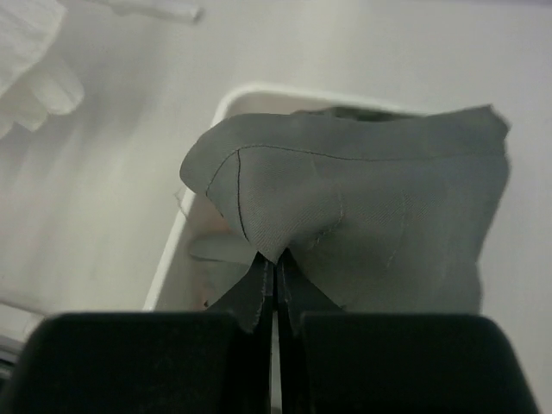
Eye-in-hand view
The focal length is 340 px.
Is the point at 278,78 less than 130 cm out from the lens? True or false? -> True.
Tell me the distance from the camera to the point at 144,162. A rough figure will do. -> I'd estimate 55 cm.
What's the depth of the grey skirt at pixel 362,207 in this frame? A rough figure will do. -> Estimated at 17 cm.
